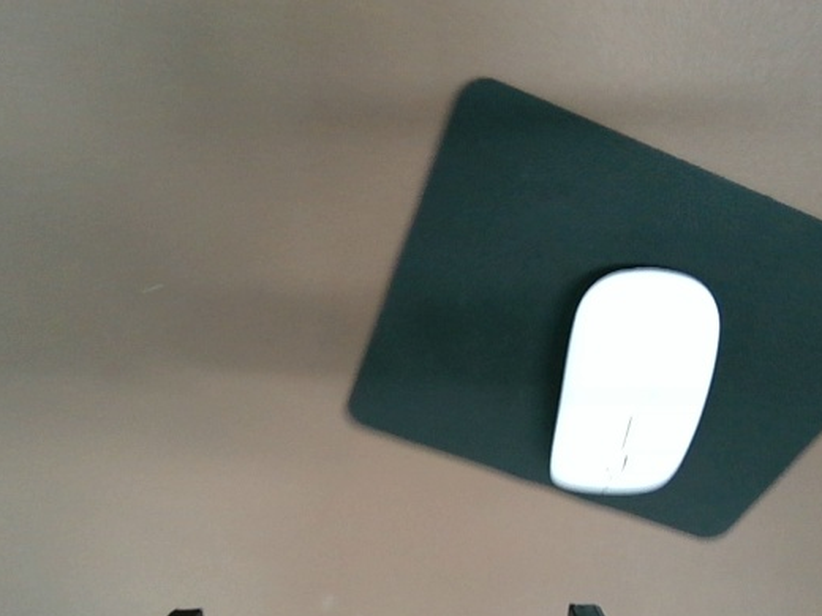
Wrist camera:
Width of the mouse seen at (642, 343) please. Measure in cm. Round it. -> 6 centimeters
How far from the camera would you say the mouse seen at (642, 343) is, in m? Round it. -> 0.24 meters
